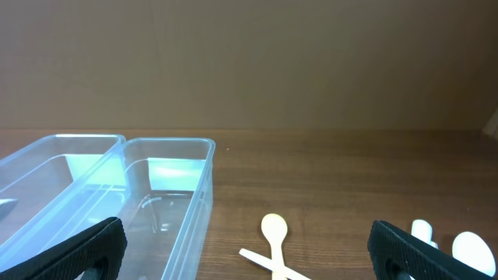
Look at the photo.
Is the container at pixel x=145, y=187 left or right of the gripper, and by how much? A rough figure will do. Use a full sentence.
In the left-right direction, the container at pixel x=145, y=187 is displaced from the claw by 6 inches left.
What depth would a depth sensor at the camera report for the long white handle at pixel x=267, y=263? A rough figure will do. Use a full sentence.
Along the camera's viewing axis, the long white handle at pixel x=267, y=263 is 11 inches out.
If the end effector travels 4 inches straight along where it's pointed, does it stop short of the white spoon at pixel x=274, y=225? (yes/no)
Yes
What is the forward (approach-axis) distance from the jaw tips to the container at pixel x=145, y=187? A rough figure will do. Use a full sentence.
To be level with the container at pixel x=145, y=187, the gripper must still advance 10 inches.
